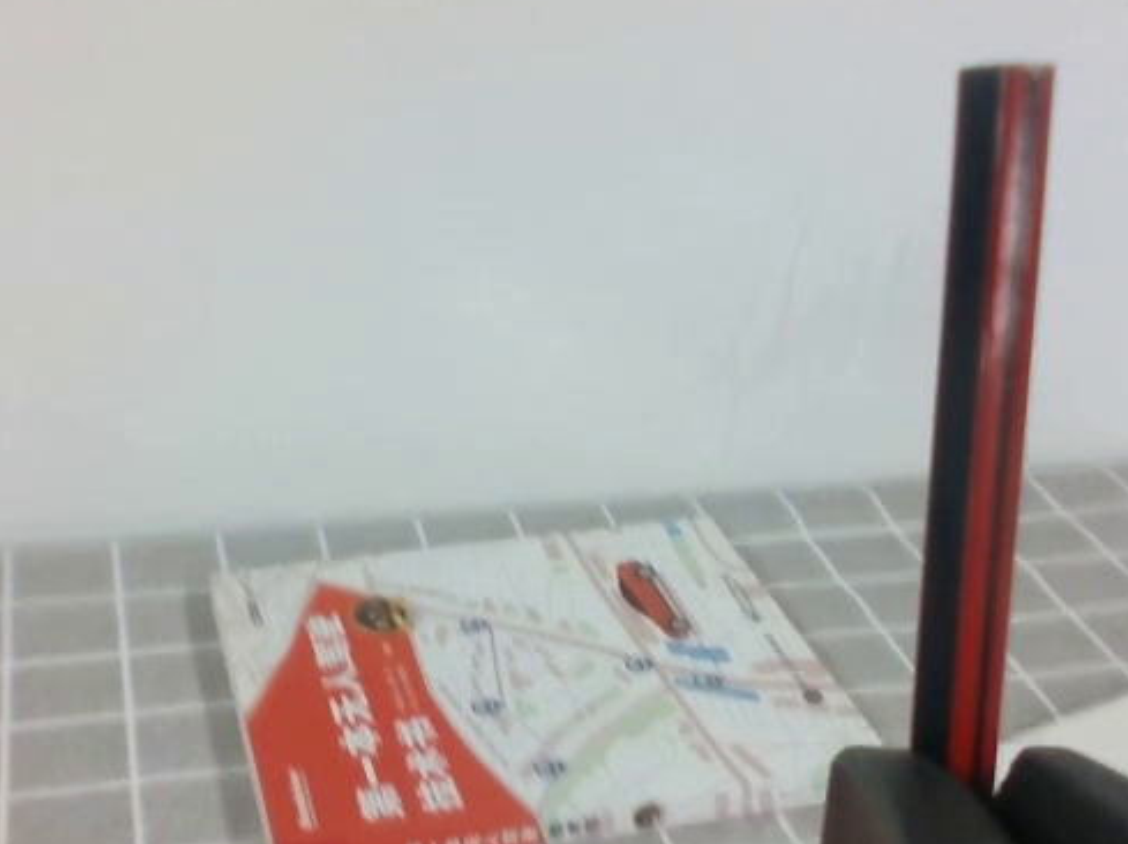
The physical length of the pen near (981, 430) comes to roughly 5cm.
